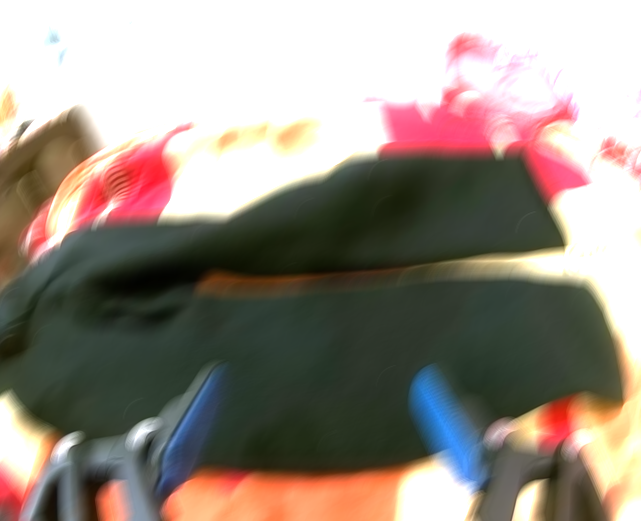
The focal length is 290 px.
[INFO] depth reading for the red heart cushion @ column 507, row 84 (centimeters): 57.2
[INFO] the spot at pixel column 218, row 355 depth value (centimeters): 15.4
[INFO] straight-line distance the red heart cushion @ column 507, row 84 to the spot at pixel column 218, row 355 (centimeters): 88.6
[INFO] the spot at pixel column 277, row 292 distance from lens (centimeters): 18.1
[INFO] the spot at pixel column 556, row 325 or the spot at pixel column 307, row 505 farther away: spot at pixel column 556, row 325
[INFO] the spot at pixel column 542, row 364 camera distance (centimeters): 11.8
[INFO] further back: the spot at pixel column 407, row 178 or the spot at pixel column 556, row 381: spot at pixel column 407, row 178
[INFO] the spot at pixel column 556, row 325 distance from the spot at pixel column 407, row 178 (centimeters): 14.9
